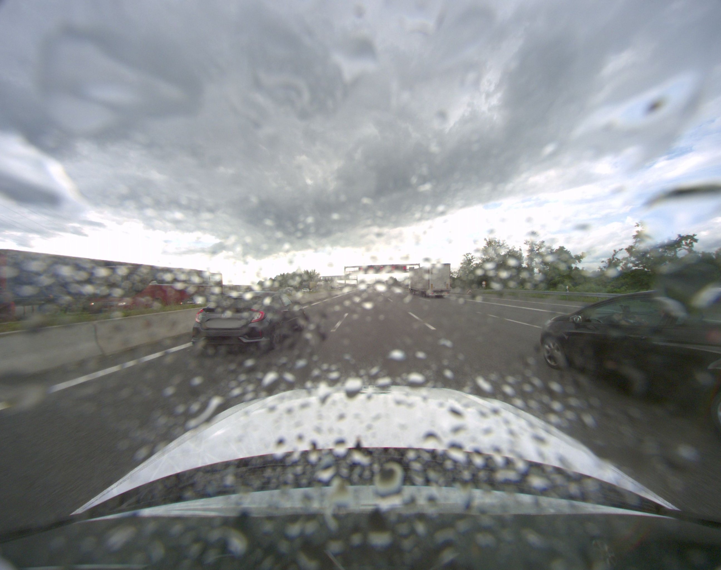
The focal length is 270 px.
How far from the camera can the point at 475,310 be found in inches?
636

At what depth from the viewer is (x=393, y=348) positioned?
6.53 meters

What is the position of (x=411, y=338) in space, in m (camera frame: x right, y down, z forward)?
(1.32, 1.56, 7.71)

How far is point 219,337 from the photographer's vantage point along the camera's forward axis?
4.44 m

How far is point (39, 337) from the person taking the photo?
16.7ft

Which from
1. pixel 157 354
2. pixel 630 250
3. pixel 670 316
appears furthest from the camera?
pixel 630 250

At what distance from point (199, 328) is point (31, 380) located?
318 cm

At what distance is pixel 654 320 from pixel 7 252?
26.6 meters

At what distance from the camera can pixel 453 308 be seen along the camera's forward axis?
17.6m

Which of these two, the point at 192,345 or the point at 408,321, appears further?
the point at 408,321

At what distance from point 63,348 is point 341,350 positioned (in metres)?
5.62

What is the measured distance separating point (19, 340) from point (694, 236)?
130 feet

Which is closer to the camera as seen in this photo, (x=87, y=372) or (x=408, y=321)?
(x=87, y=372)

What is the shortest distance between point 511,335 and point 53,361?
10.6 meters

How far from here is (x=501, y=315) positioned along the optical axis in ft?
43.0

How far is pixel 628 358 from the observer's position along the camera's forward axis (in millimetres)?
3363

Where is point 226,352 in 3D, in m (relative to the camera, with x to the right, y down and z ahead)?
(-2.28, 1.11, 4.40)

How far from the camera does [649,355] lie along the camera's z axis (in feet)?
10.4

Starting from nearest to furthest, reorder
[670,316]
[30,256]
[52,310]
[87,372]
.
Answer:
[670,316] < [87,372] < [52,310] < [30,256]

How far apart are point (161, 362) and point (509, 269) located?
7007 centimetres

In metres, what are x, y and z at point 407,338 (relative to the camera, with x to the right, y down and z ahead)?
(1.19, 1.57, 7.72)

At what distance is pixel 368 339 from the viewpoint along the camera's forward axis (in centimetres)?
755

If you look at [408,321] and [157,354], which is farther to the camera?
[408,321]
